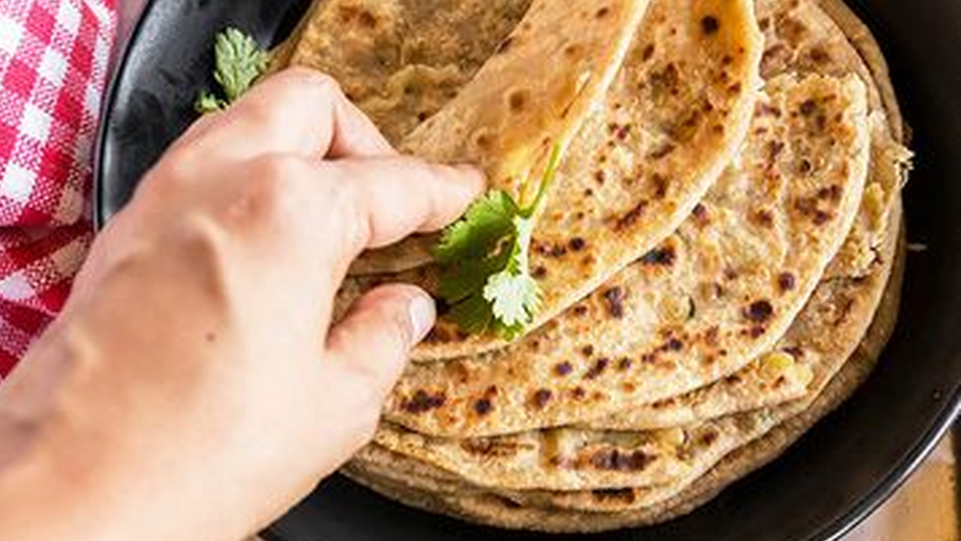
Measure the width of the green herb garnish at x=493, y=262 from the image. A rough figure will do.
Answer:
Approx. 1 inch.
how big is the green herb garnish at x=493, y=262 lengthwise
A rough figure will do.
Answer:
Approx. 2 inches.
